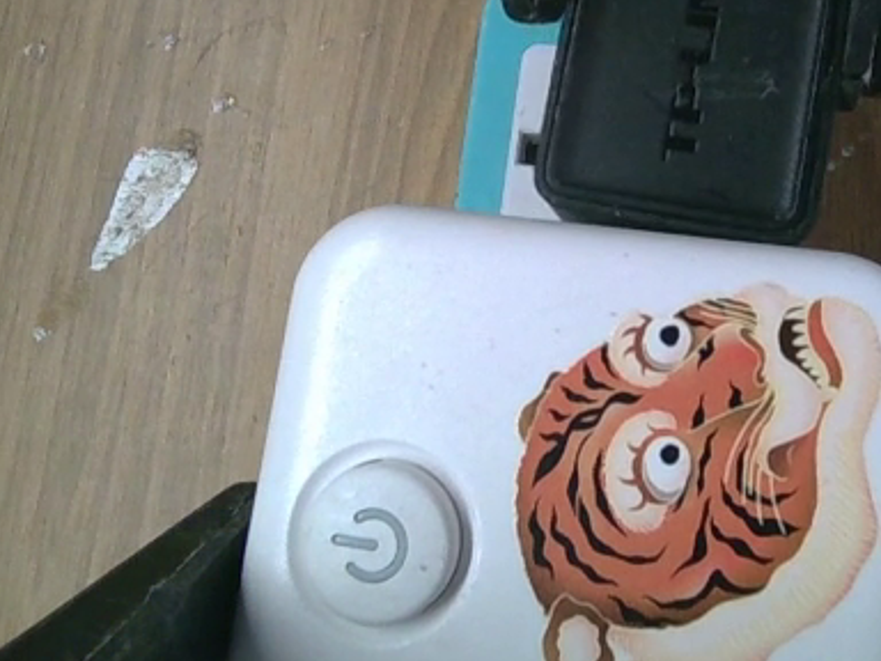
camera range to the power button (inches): 2.8
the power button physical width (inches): 0.6
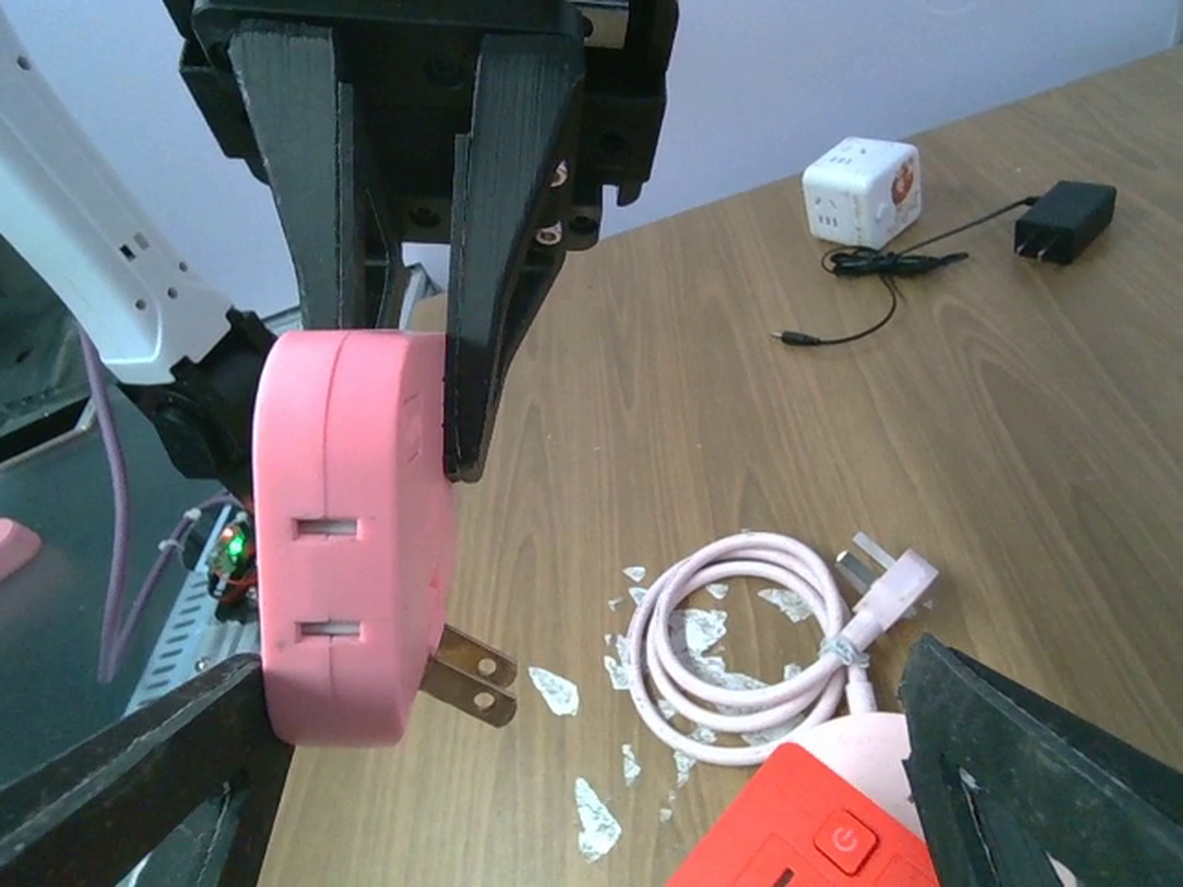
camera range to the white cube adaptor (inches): 18.7
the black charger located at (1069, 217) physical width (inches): 1.6
